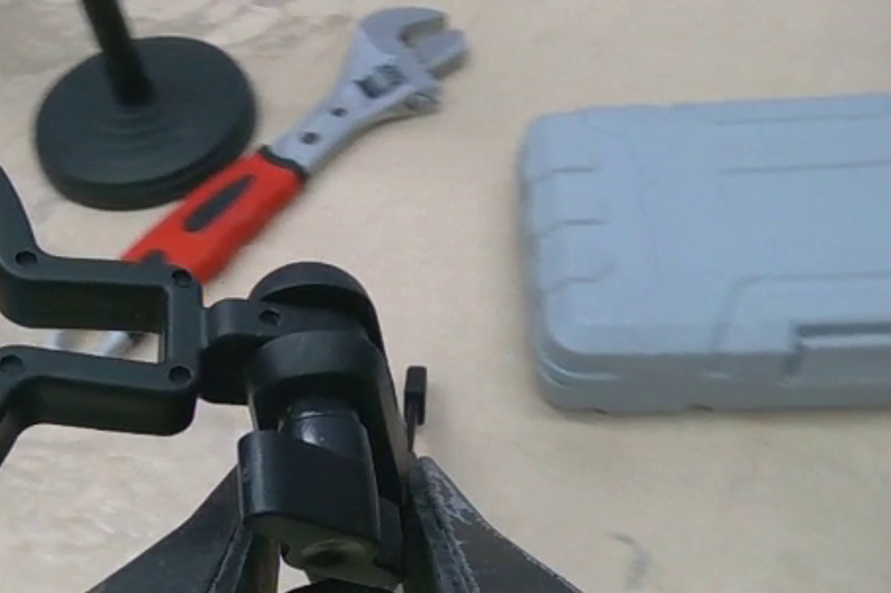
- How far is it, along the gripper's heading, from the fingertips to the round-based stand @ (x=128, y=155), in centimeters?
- ~25.4 centimeters
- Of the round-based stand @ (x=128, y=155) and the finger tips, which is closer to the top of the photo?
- the round-based stand @ (x=128, y=155)
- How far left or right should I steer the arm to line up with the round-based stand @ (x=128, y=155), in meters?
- left by 0.097 meters
